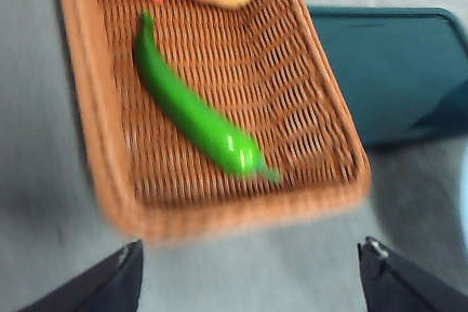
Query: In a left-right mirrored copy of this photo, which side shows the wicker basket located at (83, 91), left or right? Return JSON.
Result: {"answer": "right"}
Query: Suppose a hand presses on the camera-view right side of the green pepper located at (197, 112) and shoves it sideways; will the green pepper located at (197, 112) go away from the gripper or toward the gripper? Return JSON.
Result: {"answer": "away from the gripper"}
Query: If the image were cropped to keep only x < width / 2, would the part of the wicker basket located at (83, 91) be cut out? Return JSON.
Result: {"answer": "no"}
